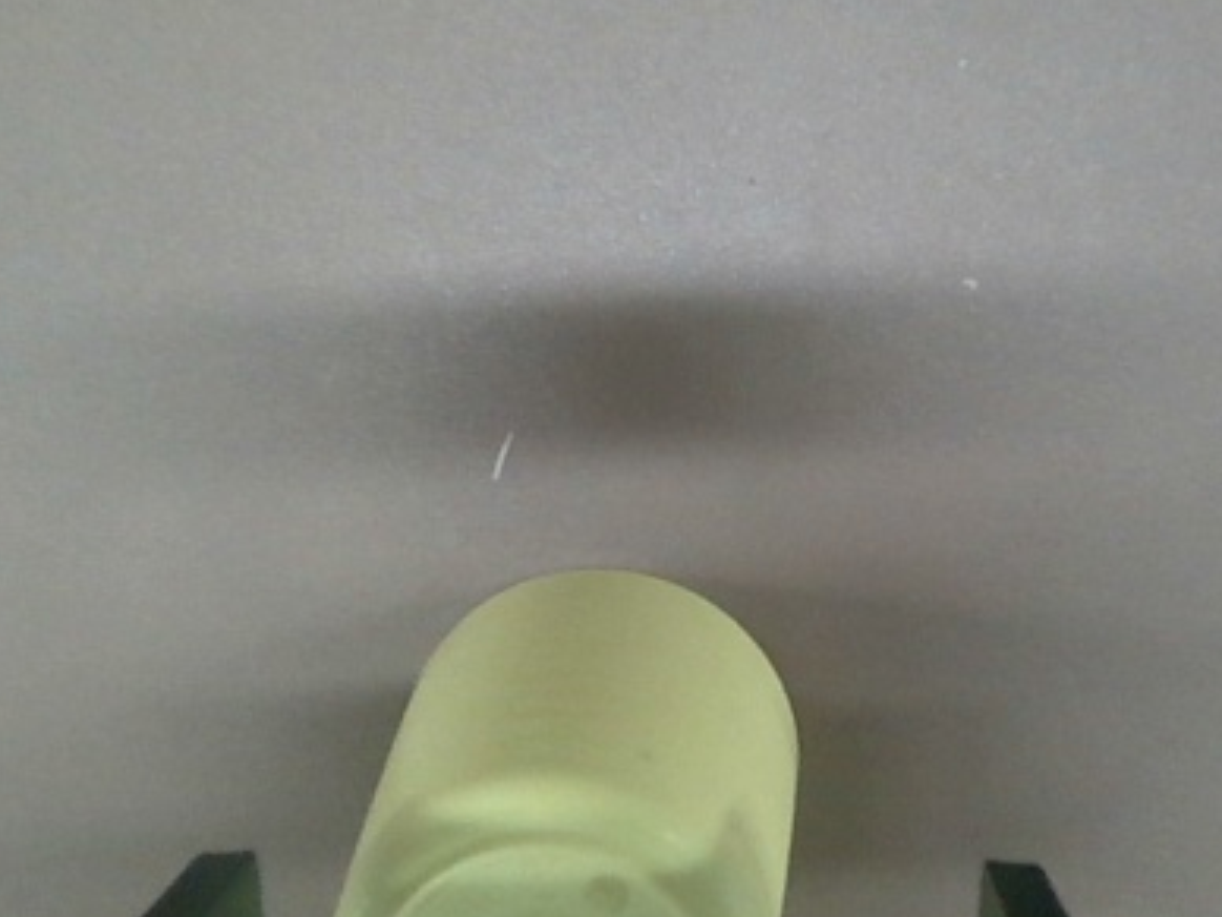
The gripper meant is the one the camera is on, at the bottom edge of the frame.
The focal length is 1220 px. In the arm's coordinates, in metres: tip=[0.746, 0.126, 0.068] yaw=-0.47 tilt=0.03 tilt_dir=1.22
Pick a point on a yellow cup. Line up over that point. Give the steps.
Yellow cup: pixel (574, 915)
Where the gripper would land: (633, 889)
Offset right in the image ≈ -0.006 m
Offset up in the image ≈ 0.005 m, ignoring height (the point only appears below the landing spot because of the viewpoint)
Image right, in the arm's axes = (cos(yaw), sin(yaw)) = (cos(-0.47), sin(-0.47)) = (0.892, -0.453)
Image up, in the arm's axes = (-sin(yaw), cos(yaw)) = (0.453, 0.892)
Move = offset right * image right + offset up * image up = -0.006 * (0.892, -0.453) + 0.005 * (0.453, 0.892) = (-0.003, 0.007) m
Target = tip + move = (0.746, 0.126) + (-0.003, 0.007) = (0.743, 0.133) m
Distance to move = sqrt((-0.003)^2 + 0.007^2) = 0.008 m
Lined up already (within 0.02 m)? 0.008 < 0.02, so yes
